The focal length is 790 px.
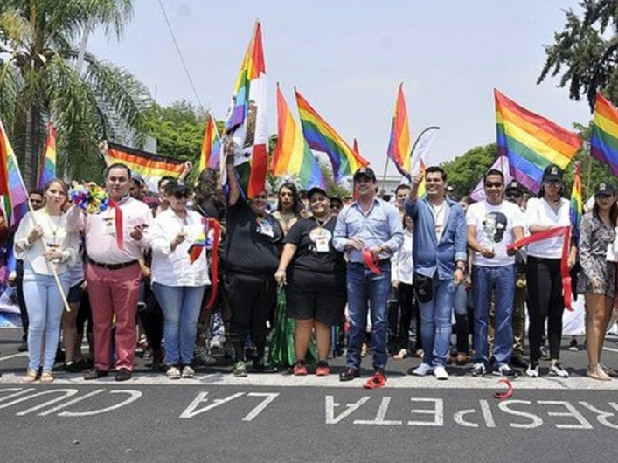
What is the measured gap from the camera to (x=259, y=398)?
6.30m

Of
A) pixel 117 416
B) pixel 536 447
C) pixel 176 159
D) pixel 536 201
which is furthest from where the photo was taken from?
pixel 176 159

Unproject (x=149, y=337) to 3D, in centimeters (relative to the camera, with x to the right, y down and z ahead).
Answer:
(-153, 102, 778)

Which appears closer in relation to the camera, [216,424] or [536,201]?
[216,424]

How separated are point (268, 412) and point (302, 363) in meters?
1.62

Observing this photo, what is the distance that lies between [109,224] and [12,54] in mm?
13335

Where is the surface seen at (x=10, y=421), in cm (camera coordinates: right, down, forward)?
(-204, 130, 563)

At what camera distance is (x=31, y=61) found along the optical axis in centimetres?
1895

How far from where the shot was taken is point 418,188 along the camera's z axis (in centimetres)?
723

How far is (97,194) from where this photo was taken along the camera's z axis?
24.7ft

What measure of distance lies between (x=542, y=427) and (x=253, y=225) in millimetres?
3264

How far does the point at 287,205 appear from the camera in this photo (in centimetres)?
779

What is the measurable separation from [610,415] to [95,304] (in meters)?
4.47

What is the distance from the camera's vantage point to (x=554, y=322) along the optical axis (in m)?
7.33

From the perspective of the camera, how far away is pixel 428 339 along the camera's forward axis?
23.9ft

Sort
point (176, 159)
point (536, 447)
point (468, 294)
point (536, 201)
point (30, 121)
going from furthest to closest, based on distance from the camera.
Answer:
point (30, 121) → point (176, 159) → point (468, 294) → point (536, 201) → point (536, 447)

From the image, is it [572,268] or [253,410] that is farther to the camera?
[572,268]

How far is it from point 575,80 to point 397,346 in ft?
71.5

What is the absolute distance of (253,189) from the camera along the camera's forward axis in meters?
7.34

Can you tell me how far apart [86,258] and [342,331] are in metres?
2.93

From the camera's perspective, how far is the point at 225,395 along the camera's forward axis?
645 cm

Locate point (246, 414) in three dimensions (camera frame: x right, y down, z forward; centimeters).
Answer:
(-45, 131, 577)

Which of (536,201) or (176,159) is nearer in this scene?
(536,201)
